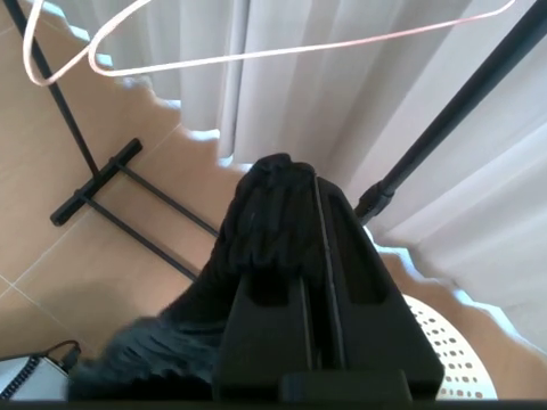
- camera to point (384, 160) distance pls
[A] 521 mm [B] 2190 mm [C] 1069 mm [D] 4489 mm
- [C]
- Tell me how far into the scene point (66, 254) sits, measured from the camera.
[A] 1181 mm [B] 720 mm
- [A]
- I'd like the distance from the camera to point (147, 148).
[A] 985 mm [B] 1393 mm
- [B]
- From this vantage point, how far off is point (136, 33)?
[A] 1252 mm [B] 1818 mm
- [A]
